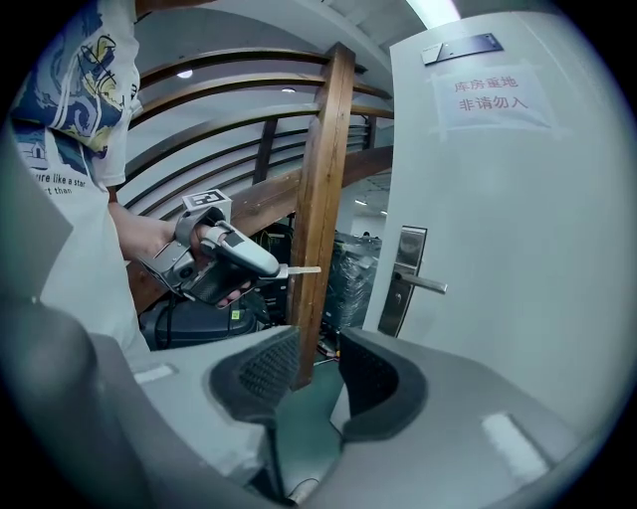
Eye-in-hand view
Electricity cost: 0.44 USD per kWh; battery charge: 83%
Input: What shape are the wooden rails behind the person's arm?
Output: They are long, curved bars that arc upward.
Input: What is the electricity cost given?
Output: 0.44 USD per kWh
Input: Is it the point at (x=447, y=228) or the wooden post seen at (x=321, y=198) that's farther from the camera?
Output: The wooden post seen at (x=321, y=198).
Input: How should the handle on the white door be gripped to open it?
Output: Grip the lever near its free end, away from the pivot, and turn it gently before moving the door.
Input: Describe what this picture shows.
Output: A fisheye view past two dark gripper fingers shows a person in a printed white shirt holding a handheld device near a wooden post, with a white door bearing a red Chinese sign on the right.
